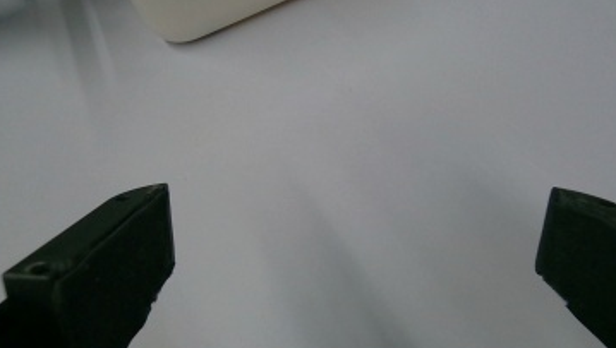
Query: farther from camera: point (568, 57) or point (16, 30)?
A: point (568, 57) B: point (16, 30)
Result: B
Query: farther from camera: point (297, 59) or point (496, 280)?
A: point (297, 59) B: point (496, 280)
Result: A
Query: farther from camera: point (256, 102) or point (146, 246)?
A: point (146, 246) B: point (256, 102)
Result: B
